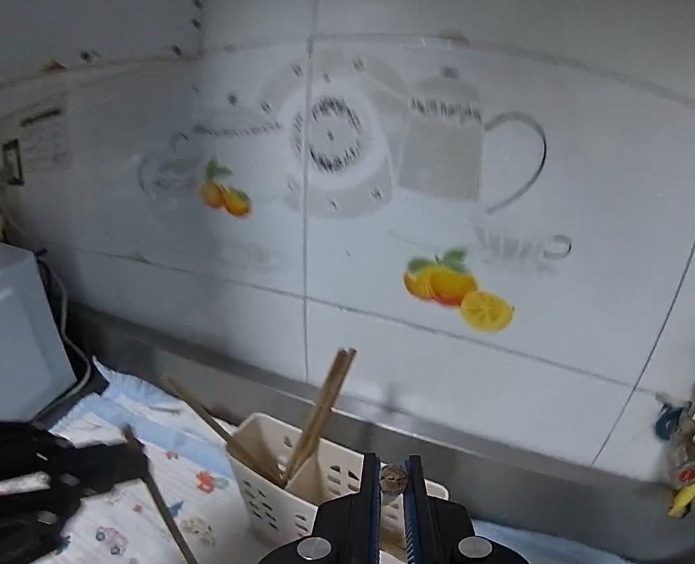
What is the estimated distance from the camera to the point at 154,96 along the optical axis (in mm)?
403

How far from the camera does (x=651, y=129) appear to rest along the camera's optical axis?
234 millimetres

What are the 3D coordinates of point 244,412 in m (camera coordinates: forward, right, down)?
(0.499, -0.130, 0.158)

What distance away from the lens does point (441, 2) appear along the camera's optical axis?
26.4cm

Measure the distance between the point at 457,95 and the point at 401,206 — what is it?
4.10 inches

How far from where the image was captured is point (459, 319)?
36.3cm

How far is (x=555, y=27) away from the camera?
0.237 metres

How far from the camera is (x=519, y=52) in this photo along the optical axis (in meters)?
0.257

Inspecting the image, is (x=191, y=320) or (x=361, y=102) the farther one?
(x=191, y=320)

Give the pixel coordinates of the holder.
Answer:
[277,484]

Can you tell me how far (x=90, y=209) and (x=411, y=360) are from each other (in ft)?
1.600

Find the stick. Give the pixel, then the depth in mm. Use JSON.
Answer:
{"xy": [392, 477], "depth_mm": 119}

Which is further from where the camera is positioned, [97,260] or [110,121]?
[97,260]

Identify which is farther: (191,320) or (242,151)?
(191,320)

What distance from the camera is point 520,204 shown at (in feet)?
0.991

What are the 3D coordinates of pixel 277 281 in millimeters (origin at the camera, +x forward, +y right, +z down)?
(433, -72, -1)

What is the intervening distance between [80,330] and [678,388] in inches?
33.28

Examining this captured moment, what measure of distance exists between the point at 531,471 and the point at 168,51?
1.761 feet

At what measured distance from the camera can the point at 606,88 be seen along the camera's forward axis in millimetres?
239
